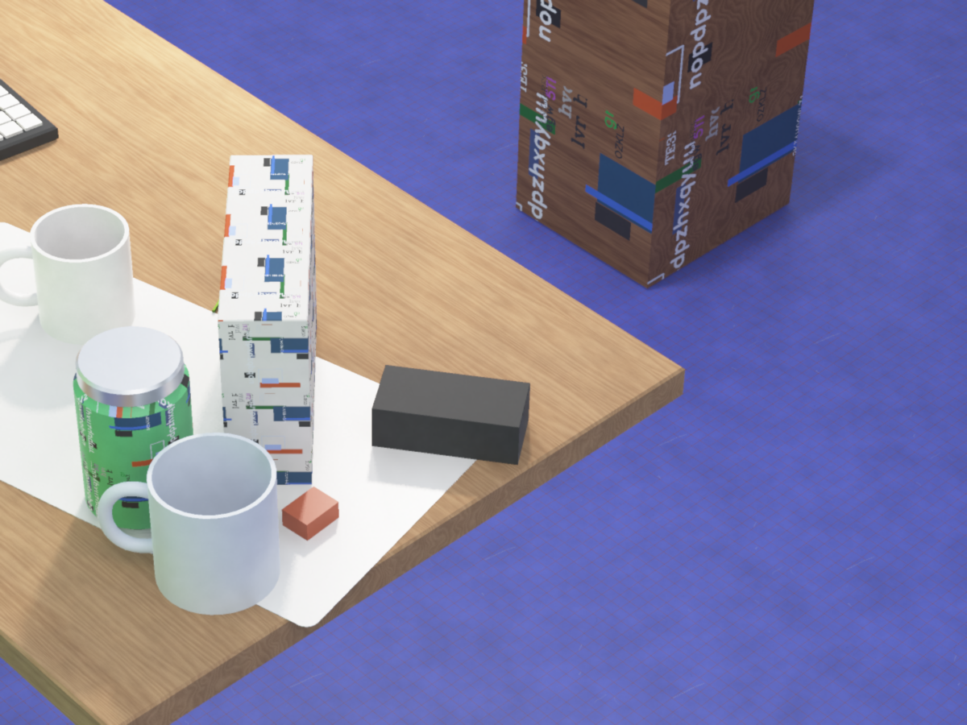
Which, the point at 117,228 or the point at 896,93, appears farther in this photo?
the point at 896,93

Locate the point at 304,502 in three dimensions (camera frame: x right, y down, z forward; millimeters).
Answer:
(-127, 99, 1750)

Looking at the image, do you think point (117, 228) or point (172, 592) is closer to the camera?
point (172, 592)

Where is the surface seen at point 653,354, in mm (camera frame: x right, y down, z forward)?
(131, -7, 1914)

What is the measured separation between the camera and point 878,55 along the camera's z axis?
393.6 cm

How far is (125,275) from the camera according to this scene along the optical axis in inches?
74.49

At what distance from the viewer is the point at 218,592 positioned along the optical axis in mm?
1670

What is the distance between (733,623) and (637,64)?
773 millimetres

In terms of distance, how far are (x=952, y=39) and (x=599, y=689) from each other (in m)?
1.566

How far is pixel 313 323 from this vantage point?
1852mm

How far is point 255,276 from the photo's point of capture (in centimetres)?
172.7

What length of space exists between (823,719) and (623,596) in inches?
11.58

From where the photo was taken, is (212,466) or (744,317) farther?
(744,317)

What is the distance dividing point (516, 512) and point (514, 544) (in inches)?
2.25

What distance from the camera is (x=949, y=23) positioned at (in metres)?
4.015

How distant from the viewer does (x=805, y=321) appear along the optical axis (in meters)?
3.398

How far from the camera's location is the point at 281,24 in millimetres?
3967
